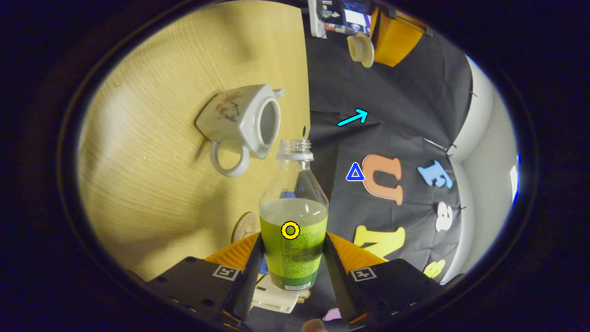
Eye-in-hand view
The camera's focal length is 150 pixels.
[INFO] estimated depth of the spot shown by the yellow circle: 10.3 cm
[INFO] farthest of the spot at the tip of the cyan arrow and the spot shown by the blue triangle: the spot at the tip of the cyan arrow
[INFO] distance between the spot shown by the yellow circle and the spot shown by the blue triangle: 76.9 cm
